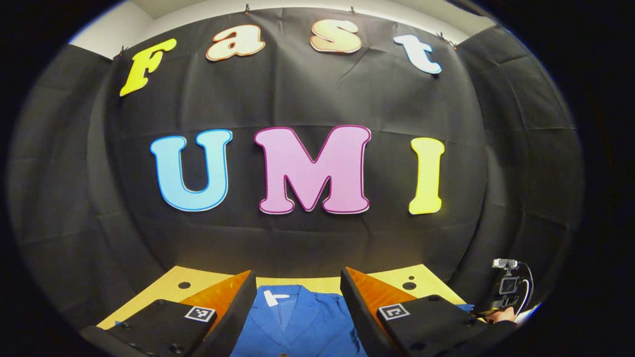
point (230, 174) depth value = 59.5 cm.
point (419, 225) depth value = 64.6 cm.
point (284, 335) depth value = 32.4 cm.
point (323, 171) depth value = 59.2 cm.
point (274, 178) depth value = 59.5 cm.
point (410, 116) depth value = 59.8 cm.
